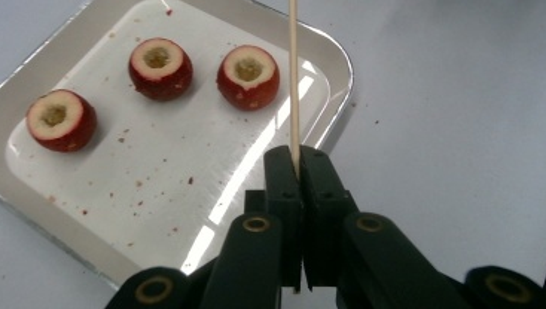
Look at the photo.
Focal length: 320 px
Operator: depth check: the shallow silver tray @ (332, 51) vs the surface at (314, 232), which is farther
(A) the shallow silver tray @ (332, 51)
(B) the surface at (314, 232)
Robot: (A) the shallow silver tray @ (332, 51)
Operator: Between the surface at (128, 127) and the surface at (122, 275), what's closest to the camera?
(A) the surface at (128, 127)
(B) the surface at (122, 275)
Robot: (B) the surface at (122, 275)
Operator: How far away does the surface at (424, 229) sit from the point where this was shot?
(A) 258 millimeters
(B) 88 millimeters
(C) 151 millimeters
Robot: (C) 151 millimeters
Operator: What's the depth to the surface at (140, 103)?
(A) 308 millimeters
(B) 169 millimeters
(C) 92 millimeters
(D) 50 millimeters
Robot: (B) 169 millimeters
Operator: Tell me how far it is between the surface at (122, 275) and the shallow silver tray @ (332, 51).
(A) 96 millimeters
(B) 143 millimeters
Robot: (B) 143 millimeters
